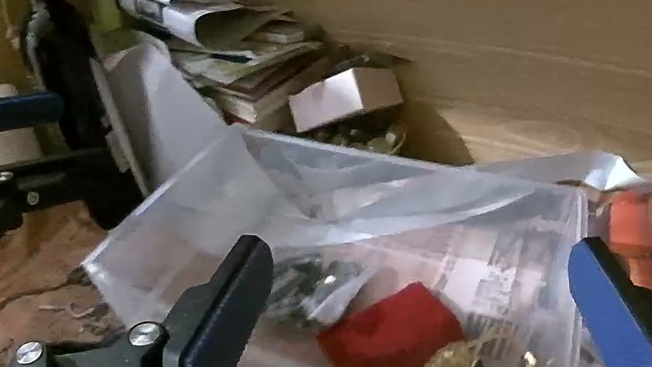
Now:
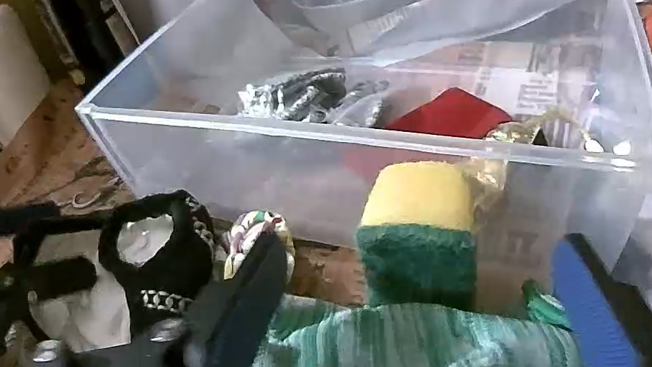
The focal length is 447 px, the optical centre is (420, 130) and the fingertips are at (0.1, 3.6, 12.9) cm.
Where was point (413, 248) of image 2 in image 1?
out of view
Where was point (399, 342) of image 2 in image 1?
out of view
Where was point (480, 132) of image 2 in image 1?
[430, 348]
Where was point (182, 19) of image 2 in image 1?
[183, 174]
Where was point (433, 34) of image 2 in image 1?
[409, 210]
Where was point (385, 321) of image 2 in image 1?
out of view
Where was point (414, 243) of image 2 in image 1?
out of view
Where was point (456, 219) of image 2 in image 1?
out of view
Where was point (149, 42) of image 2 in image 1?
[151, 200]
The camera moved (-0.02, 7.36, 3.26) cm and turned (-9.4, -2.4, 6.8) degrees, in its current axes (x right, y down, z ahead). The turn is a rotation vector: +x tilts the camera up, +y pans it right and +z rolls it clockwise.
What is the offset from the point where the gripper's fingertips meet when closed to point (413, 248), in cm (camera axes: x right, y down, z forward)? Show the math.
Same point in image 1: out of view, so can't triangulate
Estimated depth ≈ 11.3 cm
Right of the camera = (x − centre x) × depth ÷ focal length = (413 − 420) × 11.3 ÷ 447 = -0.2 cm
Down from the camera = (y − centre y) × depth ÷ focal length = (248 − 130) × 11.3 ÷ 447 = 3.0 cm
From the fingertips = (right, down, depth) − fingertips = (-0.2, 3.0, 11.3) − (0.1, 3.6, 12.9) = (-0.3, -0.6, -1.6) cm
Would the fingertips close on that exact spot? yes
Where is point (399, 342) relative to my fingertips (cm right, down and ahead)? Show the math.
Same point in image 1: out of view, so can't triangulate
Estimated depth ≈ 11.1 cm
Right of the camera ≈ -0.6 cm
Down from the camera ≈ 5.7 cm
From the fingertips = (right, down, depth) − fingertips = (-0.6, 5.7, 11.1) − (0.1, 3.6, 12.9) = (-0.7, 2.1, -1.8) cm
Would the fingertips close on that exact spot? maybe
